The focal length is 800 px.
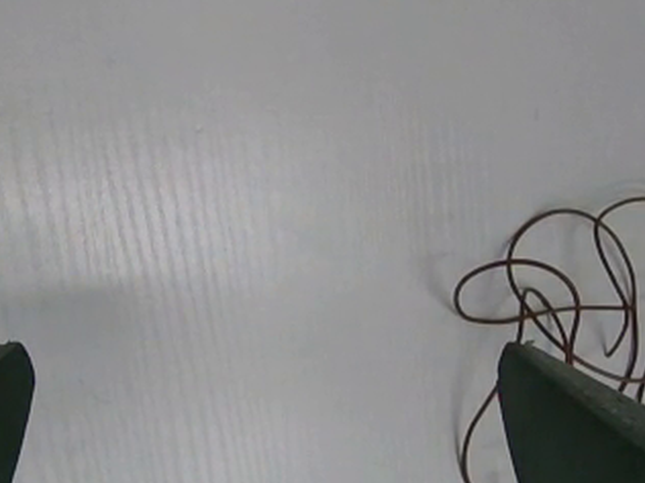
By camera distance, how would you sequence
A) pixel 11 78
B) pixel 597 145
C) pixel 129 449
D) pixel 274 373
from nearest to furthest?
pixel 11 78 < pixel 129 449 < pixel 274 373 < pixel 597 145

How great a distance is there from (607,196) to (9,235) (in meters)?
0.239

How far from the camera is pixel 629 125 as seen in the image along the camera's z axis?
346 mm

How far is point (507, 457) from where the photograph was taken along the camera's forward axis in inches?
12.64

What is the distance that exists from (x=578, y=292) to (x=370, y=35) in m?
0.139

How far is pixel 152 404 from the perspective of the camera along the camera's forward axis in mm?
248

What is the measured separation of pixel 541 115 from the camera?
322 millimetres

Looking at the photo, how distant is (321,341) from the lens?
27.7cm

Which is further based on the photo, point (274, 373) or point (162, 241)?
point (274, 373)

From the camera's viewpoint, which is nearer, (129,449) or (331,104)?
(129,449)

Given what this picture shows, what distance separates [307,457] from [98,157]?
0.407 feet

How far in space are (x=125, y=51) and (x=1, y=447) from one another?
5.67 inches

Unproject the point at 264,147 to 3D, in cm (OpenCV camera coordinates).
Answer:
(-1.9, -3.1, 26.4)

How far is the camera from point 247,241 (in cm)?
26.2

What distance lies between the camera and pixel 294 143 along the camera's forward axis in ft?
0.884

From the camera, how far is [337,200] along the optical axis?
0.278 metres

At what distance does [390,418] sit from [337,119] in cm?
11.0

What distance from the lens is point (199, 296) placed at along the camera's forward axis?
255 millimetres

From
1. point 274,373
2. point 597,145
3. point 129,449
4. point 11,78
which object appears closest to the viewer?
point 11,78

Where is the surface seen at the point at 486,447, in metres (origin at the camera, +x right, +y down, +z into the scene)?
(0.064, 0.081, 0.316)

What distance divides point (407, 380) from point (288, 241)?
0.234 ft

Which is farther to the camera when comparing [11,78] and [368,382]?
[368,382]

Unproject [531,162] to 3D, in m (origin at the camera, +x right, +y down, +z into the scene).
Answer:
(0.081, -0.031, 0.321)
